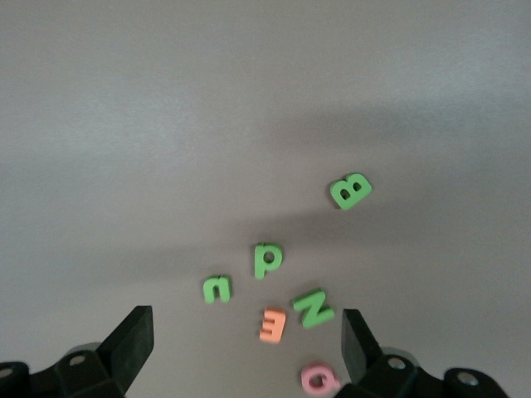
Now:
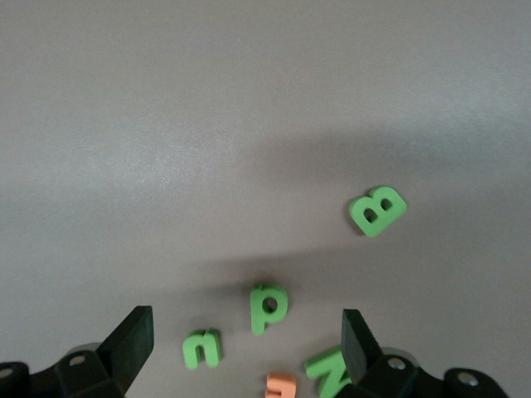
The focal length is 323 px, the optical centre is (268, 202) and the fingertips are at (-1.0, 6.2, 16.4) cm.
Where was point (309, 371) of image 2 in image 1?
[295, 305]
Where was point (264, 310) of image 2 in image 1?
[264, 261]
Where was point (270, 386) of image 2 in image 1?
[267, 316]
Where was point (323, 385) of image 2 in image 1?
[305, 317]
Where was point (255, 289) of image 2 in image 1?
[258, 245]
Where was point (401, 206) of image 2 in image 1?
[367, 188]
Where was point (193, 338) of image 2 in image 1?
[211, 280]
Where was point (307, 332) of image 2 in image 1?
[295, 278]
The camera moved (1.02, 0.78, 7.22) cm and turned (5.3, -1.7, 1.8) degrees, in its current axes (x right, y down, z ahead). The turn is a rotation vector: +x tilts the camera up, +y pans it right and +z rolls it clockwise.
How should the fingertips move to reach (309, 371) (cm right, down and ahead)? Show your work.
In image 1: (295, 305)
Lens distortion: small
Corrected for the turn = (295, 305) rotated by (-5.3, 1.7, -1.8) degrees = (310, 338)
Shift in y = 338 - 371 = -33 px
Pixels from centre = 338 - 202 = 136 px
Depth = (focal length * move down - pixels from centre * move ahead) / shift = (323 * 0.78 - 136 * 7.22) / (-33) = (251.94 - 981.92) / (-33) = -729.98 / (-33) = 22.1 cm
Right of the camera = (x - centre x) * depth / focal length = (309 - 268) * 22.1 / 323 = 2.8 cm
Down from the camera = (y - centre y) * depth / focal length = (371 - 202) * 22.1 / 323 = 11.6 cm
Offset = (right, down, depth) - fingertips = (2.8, 11.6, 22.1) - (-1.0, 6.2, 16.4) = (3.8, 5.4, 5.7) cm
Would the fingertips close on that exact spot? no
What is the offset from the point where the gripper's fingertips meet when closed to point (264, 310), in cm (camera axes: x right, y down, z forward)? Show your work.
In image 1: (264, 261)
Lens distortion: small
Corrected for the turn = (264, 261) rotated by (-5.3, 1.7, -1.8) degrees = (276, 292)
Shift in y = 292 - 310 = -18 px
Pixels from centre = 292 - 202 = 90 px
Depth = (focal length * move down - pixels from centre * move ahead) / shift = (323 * 0.78 - 90 * 7.22) / (-18) = (251.94 - 649.8) / (-18) = -397.86 / (-18) = 22.1 cm
Right of the camera = (x - centre x) * depth / focal length = (264 - 268) * 22.1 / 323 = -0.3 cm
Down from the camera = (y - centre y) * depth / focal length = (310 - 202) * 22.1 / 323 = 7.4 cm
Offset = (right, down, depth) - fingertips = (-0.3, 7.4, 22.1) - (-1.0, 6.2, 16.4) = (0.7, 1.2, 5.7) cm
Would the fingertips close on that exact spot? no
